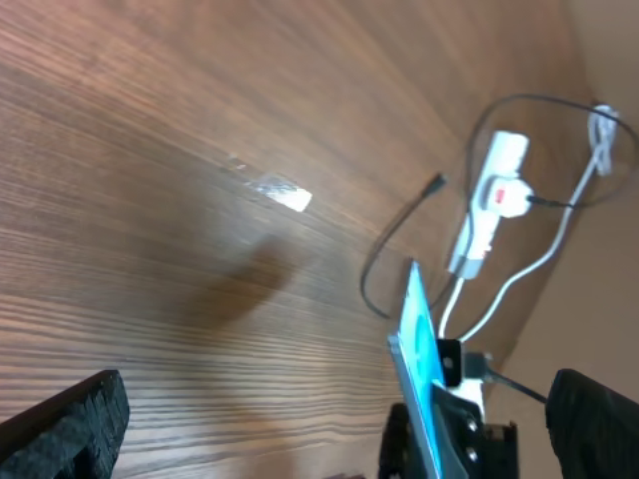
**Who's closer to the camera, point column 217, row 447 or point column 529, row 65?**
point column 217, row 447

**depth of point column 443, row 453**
~27.5 cm

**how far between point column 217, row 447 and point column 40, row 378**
~19.3 cm

